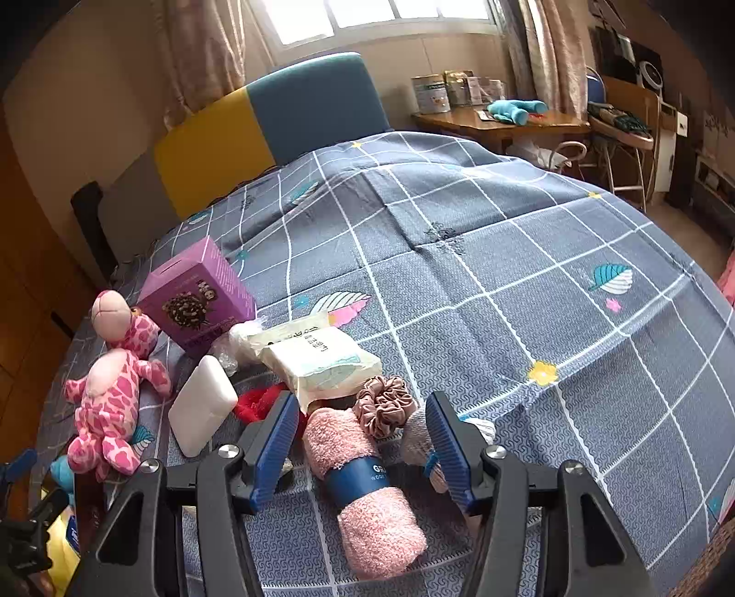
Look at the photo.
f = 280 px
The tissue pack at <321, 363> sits 21.3 cm from the camera.
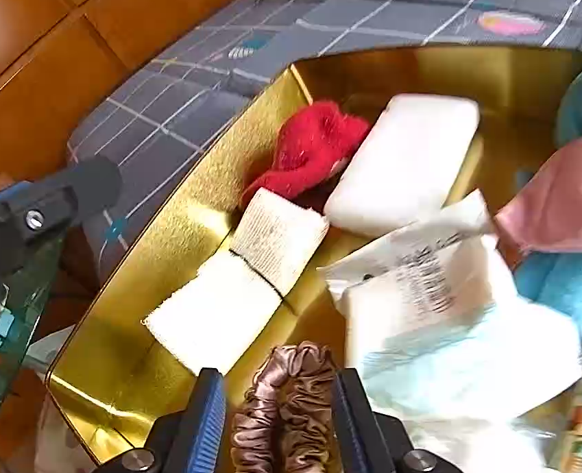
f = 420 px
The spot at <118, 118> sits 54.2 cm from the camera.
